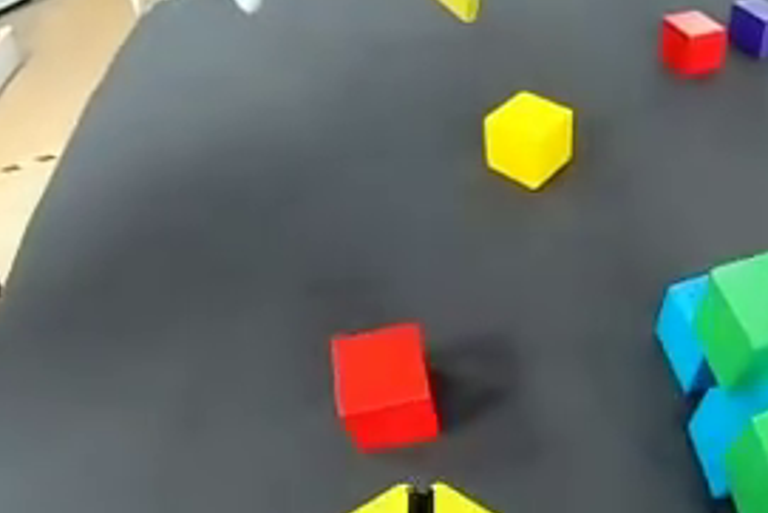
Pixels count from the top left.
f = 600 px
If the red cube @ (384, 384) were shoved straight toward the purple cube @ (758, 26), which way would it slide in the camera's view, left or right? right
Suppose the purple cube @ (758, 26) and the red cube @ (384, 384) swapped spots. In the image, which side of the purple cube @ (758, 26) would the red cube @ (384, 384) then be on: right or left? right
